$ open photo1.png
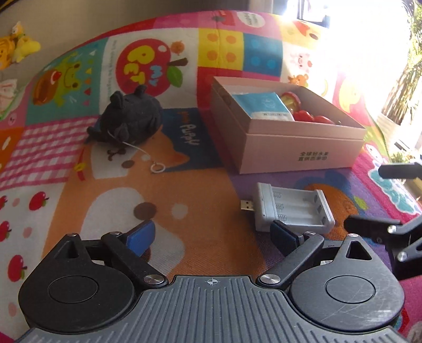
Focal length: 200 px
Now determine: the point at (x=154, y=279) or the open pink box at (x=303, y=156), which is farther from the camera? the open pink box at (x=303, y=156)
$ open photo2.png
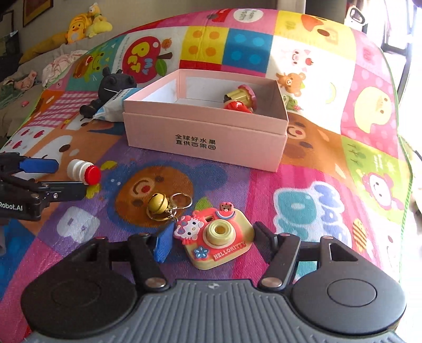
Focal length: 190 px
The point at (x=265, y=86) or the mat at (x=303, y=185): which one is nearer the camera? the mat at (x=303, y=185)
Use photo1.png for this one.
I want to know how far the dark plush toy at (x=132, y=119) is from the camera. 21.8cm
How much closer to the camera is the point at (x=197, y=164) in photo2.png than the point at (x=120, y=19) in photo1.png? 55.8cm
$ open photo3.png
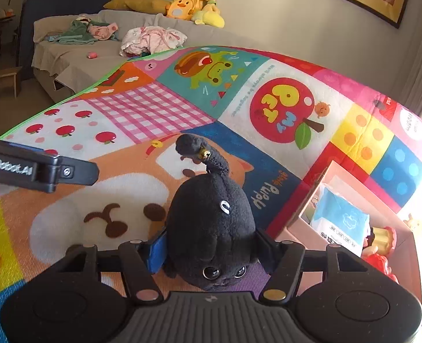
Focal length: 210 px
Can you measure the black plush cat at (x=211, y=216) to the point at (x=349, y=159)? 33.3cm
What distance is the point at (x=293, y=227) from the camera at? 16.2cm
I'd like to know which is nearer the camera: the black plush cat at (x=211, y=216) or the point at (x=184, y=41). the black plush cat at (x=211, y=216)
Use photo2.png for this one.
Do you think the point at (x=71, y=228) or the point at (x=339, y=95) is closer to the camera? the point at (x=71, y=228)
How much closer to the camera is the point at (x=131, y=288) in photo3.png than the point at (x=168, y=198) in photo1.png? 13.5cm
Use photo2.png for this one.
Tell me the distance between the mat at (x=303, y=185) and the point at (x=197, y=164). 12.9cm
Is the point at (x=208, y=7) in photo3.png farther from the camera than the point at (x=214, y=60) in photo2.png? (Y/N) Y
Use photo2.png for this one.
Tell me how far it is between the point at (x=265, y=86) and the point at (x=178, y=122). 21.2cm
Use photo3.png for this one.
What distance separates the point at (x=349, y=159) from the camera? 32.9cm
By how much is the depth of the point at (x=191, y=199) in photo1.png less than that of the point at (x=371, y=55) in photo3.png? 59.5cm
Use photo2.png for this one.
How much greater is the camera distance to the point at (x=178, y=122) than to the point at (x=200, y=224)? 8.6cm
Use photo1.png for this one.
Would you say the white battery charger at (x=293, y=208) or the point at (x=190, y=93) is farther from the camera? the point at (x=190, y=93)
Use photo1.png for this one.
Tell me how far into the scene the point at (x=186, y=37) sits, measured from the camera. 33.7cm
